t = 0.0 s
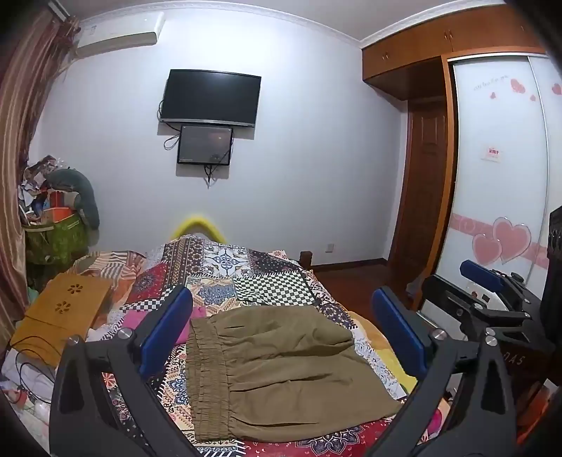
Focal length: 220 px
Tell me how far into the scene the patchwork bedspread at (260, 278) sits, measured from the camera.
819 millimeters
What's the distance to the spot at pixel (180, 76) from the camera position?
1206 millimeters
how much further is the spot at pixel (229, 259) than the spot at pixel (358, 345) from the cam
417 millimeters
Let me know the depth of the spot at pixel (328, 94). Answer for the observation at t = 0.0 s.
1711 millimeters
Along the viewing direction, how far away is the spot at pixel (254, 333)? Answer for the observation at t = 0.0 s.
472 millimeters
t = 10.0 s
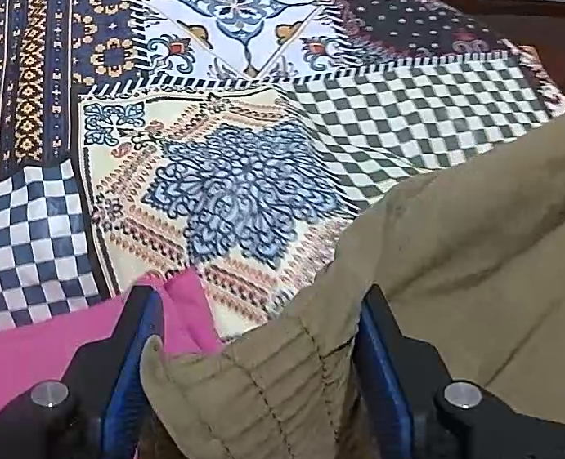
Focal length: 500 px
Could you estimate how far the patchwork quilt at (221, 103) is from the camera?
412 millimeters
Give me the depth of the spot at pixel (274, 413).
106 millimeters
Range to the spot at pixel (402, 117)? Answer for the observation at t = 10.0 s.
435 millimeters
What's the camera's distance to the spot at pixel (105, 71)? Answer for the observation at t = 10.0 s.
403 millimeters
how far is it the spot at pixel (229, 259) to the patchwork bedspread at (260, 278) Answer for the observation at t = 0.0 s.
176 millimeters
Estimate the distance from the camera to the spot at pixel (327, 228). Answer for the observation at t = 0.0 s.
2080 millimeters
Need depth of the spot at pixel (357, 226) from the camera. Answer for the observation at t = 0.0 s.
2218 millimeters
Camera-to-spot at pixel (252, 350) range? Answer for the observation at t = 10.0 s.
112 millimeters
